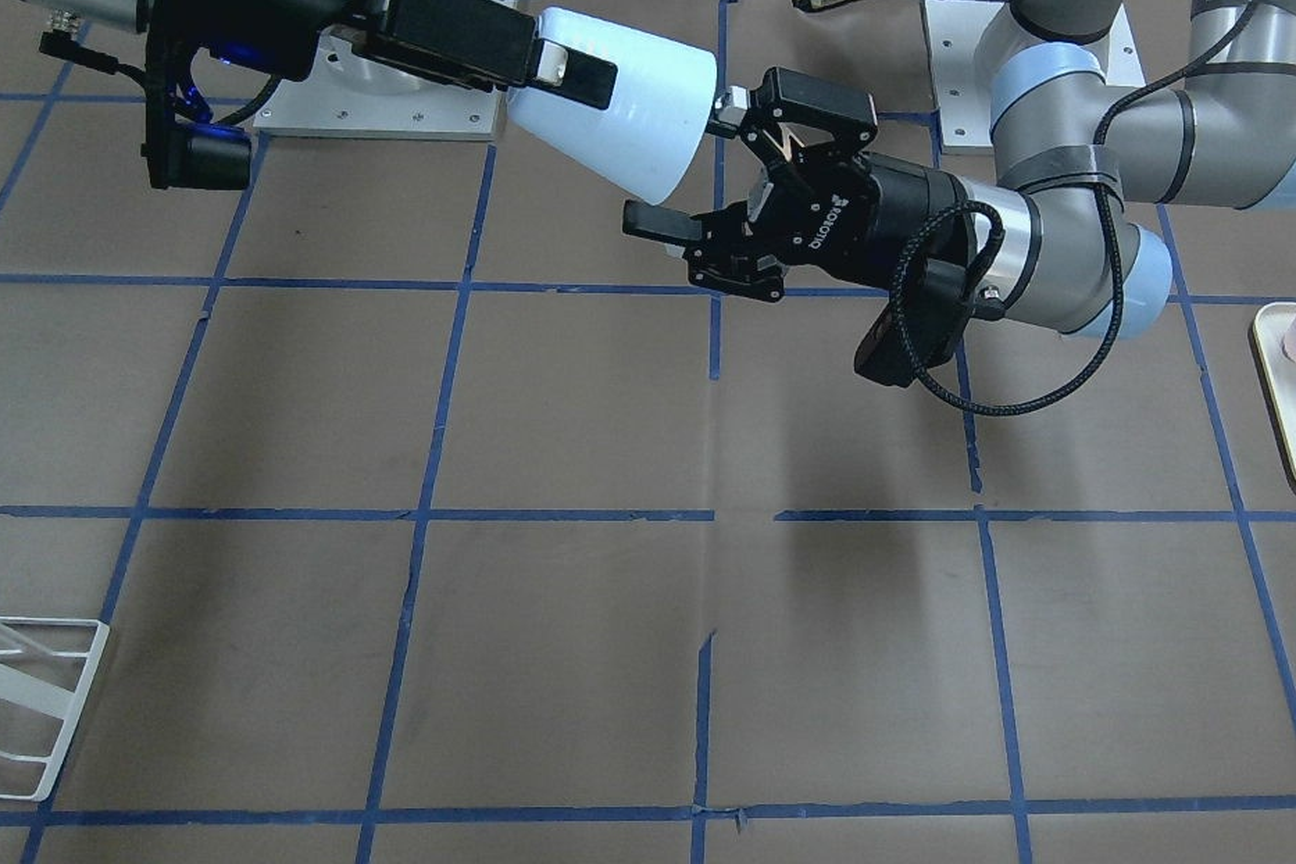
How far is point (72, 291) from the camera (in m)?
0.940
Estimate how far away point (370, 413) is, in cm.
88.6
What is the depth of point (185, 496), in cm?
83.7
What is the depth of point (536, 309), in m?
0.948
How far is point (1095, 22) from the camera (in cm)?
101.0
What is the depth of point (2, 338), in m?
0.906
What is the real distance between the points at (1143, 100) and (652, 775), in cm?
60.0
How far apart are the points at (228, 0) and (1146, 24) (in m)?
1.090
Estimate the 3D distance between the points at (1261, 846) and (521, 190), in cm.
89.8
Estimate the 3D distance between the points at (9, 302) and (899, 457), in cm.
86.3
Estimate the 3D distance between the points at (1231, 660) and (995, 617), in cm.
19.8
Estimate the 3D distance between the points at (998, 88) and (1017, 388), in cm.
35.9
